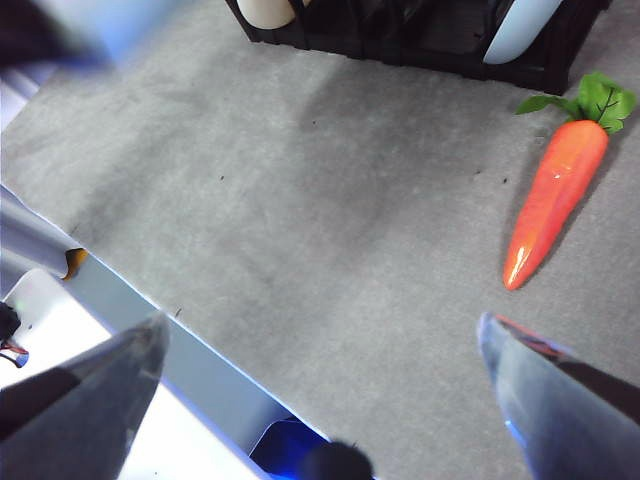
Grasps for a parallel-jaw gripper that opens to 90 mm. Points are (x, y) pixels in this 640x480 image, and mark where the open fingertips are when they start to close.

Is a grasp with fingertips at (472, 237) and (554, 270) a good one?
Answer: No

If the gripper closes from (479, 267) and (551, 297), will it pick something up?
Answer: No

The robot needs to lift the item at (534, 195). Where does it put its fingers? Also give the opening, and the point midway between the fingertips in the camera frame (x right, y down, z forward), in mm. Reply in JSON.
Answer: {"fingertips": [[512, 202], [585, 224]], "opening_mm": 54, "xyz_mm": [169, -20, 350]}

